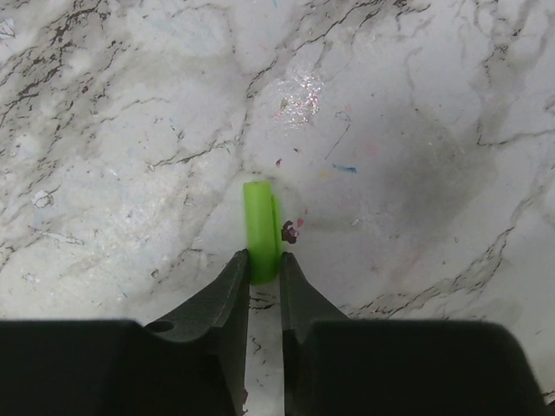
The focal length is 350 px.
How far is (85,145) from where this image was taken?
147 millimetres

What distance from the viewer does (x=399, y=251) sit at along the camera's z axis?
153mm

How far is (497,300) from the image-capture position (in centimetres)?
15.5

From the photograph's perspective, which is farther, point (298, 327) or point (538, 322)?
point (538, 322)

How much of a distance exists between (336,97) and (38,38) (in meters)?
0.12

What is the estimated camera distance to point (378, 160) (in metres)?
0.15

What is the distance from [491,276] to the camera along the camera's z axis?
6.07 inches

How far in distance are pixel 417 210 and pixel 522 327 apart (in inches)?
2.91

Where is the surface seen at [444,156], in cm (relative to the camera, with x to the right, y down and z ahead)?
(7.1, -2.2, 14.8)

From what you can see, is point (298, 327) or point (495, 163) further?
point (495, 163)

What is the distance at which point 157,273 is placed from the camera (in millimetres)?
153

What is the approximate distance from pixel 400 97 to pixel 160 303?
5.30 inches

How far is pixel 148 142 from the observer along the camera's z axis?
147 millimetres

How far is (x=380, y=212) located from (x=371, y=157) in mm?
24

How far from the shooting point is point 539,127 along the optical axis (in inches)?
5.80

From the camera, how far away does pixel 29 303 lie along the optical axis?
0.15 m

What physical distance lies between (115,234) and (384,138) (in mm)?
121

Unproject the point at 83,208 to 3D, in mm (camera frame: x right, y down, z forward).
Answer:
(-82, 0, 150)

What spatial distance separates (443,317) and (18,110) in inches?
7.94

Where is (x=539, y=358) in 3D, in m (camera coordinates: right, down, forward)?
(0.121, 0.070, 0.158)
